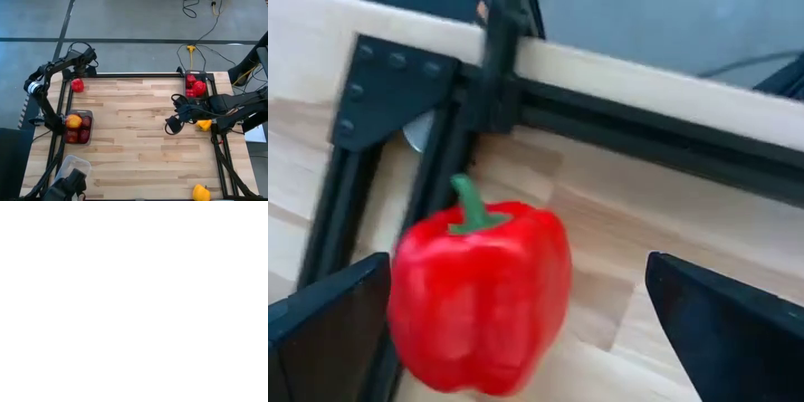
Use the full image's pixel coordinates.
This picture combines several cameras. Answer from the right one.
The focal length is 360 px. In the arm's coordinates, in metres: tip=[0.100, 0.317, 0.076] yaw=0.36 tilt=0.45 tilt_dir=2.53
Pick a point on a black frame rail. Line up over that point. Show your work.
Black frame rail: at (433, 170)
Where the gripper would land: (531, 259)
Gap right in the picture ≈ -0.059 m
Gap up in the picture ≈ 0.039 m
Picture right, in the arm's axes = (cos(yaw), sin(yaw)) = (cos(0.36), sin(0.36)) = (0.936, 0.352)
Picture up, in the arm's axes = (-sin(yaw), cos(yaw)) = (-0.352, 0.936)
Move = gap right * picture right + gap up * picture up = -0.059 * (0.936, 0.352) + 0.039 * (-0.352, 0.936) = (-0.069, 0.016) m
Goal = tip + move = (0.100, 0.317) + (-0.069, 0.016) = (0.031, 0.333) m
Distance to move = sqrt((-0.069)^2 + 0.016^2) = 0.071 m
Already lined up (within 0.02 m)? 0.071 >= 0.02, so no
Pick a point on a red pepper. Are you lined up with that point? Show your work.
Red pepper: at (479, 295)
Where the gripper would land: (531, 259)
Gap right in the picture ≈ -0.019 m
Gap up in the picture ≈ -0.013 m
Picture right, in the arm's axes = (cos(yaw), sin(yaw)) = (cos(0.36), sin(0.36)) = (0.936, 0.352)
Picture up, in the arm's axes = (-sin(yaw), cos(yaw)) = (-0.352, 0.936)
Move = gap right * picture right + gap up * picture up = -0.019 * (0.936, 0.352) + (-0.013) * (-0.352, 0.936) = (-0.013, -0.019) m
Goal = tip + move = (0.100, 0.317) + (-0.013, -0.019) = (0.087, 0.298) m
Distance to move = sqrt((-0.013)^2 + (-0.019)^2) = 0.023 m
Lined up (within 0.02 m)? 0.023 >= 0.02, so no
